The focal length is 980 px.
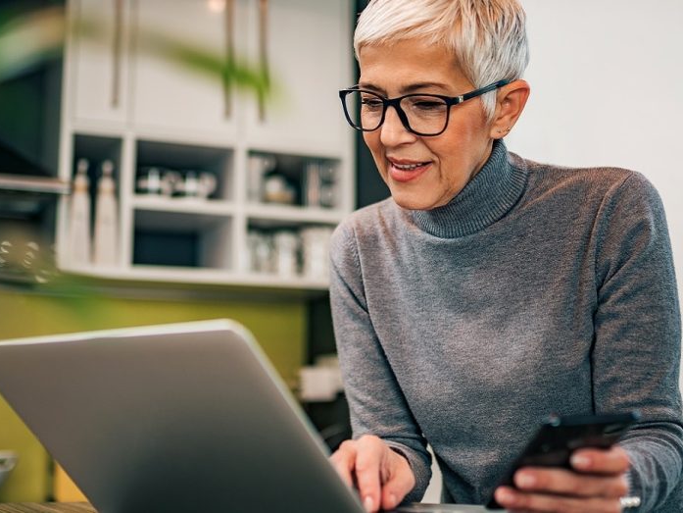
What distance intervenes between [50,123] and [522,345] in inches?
94.7

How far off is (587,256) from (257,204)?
2166mm

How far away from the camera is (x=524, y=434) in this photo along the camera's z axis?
118 centimetres

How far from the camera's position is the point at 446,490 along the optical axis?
4.25 ft

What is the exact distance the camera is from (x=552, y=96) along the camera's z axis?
2.41m

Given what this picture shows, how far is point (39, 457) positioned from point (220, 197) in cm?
103

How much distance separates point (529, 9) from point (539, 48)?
0.33 ft

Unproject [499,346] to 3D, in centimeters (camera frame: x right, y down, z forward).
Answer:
(19, 11, 119)

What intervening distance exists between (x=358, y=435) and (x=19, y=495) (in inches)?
80.6

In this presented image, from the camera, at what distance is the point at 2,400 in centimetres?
307

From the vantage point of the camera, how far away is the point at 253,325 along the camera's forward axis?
3511 mm

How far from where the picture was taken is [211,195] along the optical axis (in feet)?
11.1

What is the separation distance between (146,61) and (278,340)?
10.6 feet

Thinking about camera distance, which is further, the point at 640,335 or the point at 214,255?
the point at 214,255

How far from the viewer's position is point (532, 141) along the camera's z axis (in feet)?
7.81

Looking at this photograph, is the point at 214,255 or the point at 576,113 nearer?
the point at 576,113

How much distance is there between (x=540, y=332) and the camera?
1170 millimetres

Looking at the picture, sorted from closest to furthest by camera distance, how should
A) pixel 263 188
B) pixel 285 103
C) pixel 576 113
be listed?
pixel 285 103 → pixel 576 113 → pixel 263 188

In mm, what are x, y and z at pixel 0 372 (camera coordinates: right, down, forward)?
(-277, 94, 796)

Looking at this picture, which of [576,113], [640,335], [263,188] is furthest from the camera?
[263,188]

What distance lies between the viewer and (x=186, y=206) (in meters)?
3.13

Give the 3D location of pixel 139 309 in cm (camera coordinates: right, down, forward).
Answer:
(-70, 18, 338)

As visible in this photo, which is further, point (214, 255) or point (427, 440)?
point (214, 255)
